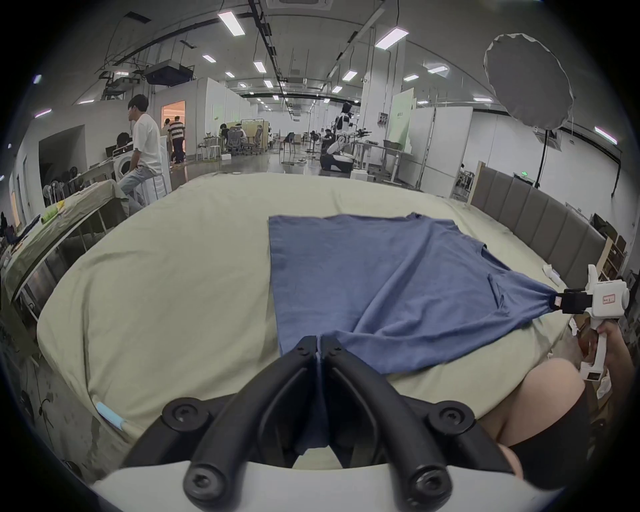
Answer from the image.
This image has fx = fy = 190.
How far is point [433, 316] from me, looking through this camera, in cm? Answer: roughly 24.7 centimetres
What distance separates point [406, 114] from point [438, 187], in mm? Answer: roughly 1758 millimetres
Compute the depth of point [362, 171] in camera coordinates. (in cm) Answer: roughly 338.9 centimetres
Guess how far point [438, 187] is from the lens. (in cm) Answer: roughly 275.3 centimetres
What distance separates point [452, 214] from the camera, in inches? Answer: roughly 31.2 inches
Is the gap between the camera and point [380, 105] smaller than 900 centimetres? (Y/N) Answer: Y
